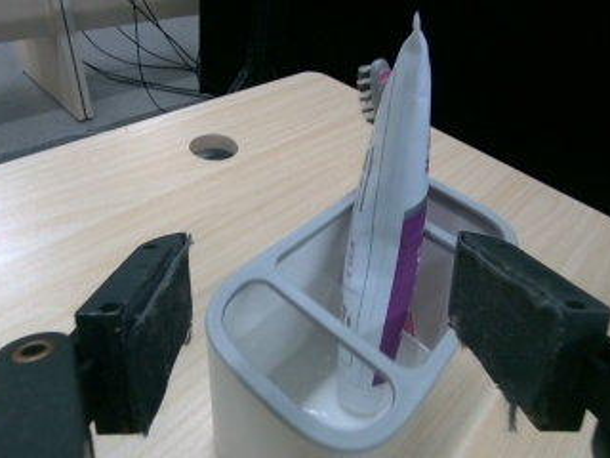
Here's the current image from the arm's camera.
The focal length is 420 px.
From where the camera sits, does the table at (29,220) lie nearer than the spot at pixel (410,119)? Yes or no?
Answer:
No.
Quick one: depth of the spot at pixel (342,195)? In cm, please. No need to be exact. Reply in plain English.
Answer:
In this image, the depth of the spot at pixel (342,195) is roughly 39 centimetres.
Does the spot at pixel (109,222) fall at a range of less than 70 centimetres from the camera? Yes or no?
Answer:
Yes.
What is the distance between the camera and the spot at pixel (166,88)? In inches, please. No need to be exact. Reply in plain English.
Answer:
The depth of the spot at pixel (166,88) is 67 inches.
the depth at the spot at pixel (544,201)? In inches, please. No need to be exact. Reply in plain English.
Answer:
From the viewpoint of this photo, the spot at pixel (544,201) is 17 inches away.
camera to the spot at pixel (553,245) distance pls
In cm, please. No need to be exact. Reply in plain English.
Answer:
Looking through the camera, the spot at pixel (553,245) is about 39 centimetres away.
